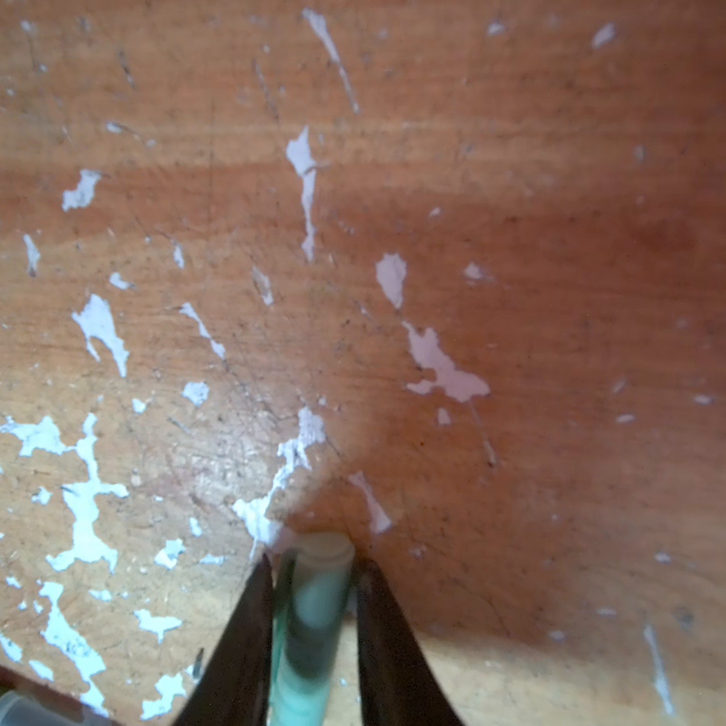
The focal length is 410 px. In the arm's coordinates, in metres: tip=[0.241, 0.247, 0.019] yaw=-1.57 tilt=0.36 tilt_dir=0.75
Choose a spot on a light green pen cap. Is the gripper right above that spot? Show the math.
Light green pen cap: pixel (314, 602)
Spot straight below the gripper: (312, 583)
Gap right in the picture ≈ 0.001 m
Gap up in the picture ≈ -0.001 m
Picture right, in the arm's axes = (cos(yaw), sin(yaw)) = (cos(-1.57), sin(-1.57)) = (0.001, -1.000)
Picture up, in the arm's axes = (-sin(yaw), cos(yaw)) = (1.000, 0.001)
Move = gap right × picture right + gap up × picture up = 0.001 × (0.001, -1.000) + (-0.001) × (1.000, 0.001) = (-0.001, -0.001) m
New position = tip + move = (0.241, 0.247) + (-0.001, -0.001) = (0.240, 0.246) m
Distance to move = √((-0.001)² + (-0.001)²) = 0.001 m
Lined up (within 0.02 m)? 0.001 < 0.02, so yes
